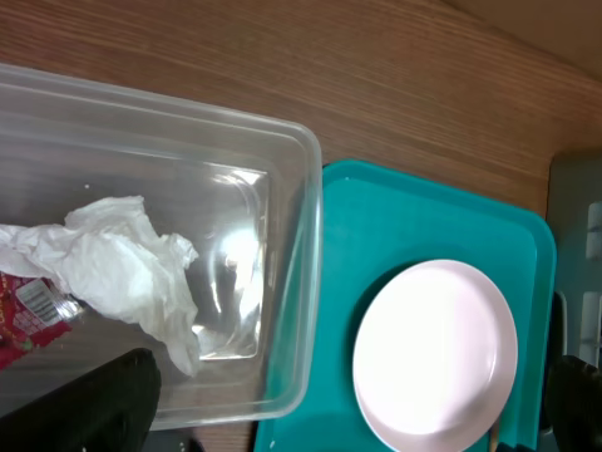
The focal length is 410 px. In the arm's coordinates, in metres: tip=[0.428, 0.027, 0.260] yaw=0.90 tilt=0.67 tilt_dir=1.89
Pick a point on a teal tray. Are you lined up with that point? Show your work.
Teal tray: pixel (401, 220)
Going straight down, the gripper lands at: (227, 294)
Error right in the image ≈ 0.165 m
Error up in the image ≈ 0.069 m
Image right, in the arm's axes = (cos(yaw), sin(yaw)) = (cos(0.90), sin(0.90)) = (0.622, 0.783)
Image up, in the arm's axes = (-sin(yaw), cos(yaw)) = (-0.783, 0.622)
Move = error right · image right + error up · image up = 0.165 · (0.622, 0.783) + 0.069 · (-0.783, 0.622) = (0.049, 0.172) m
Goal = tip + move = (0.428, 0.027) + (0.049, 0.172) = (0.477, 0.199) m
Distance to move = √(0.049² + 0.172²) = 0.179 m
Lined up (within 0.02 m)? 0.179 ≥ 0.02, so no
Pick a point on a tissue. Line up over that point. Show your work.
Tissue: pixel (116, 264)
Going straight down, the gripper lands at: (227, 294)
Error right in the image ≈ -0.075 m
Error up in the image ≈ 0.024 m
Image right, in the arm's axes = (cos(yaw), sin(yaw)) = (cos(0.90), sin(0.90)) = (0.622, 0.783)
Image up, in the arm's axes = (-sin(yaw), cos(yaw)) = (-0.783, 0.622)
Move = error right · image right + error up · image up = -0.075 · (0.622, 0.783) + 0.024 · (-0.783, 0.622) = (-0.065, -0.044) m
Goal = tip + move = (0.428, 0.027) + (-0.065, -0.044) = (0.363, -0.017) m
Distance to move = √((-0.065)² + (-0.044)²) = 0.078 m
Lined up already (within 0.02 m)? 0.078 ≥ 0.02, so no
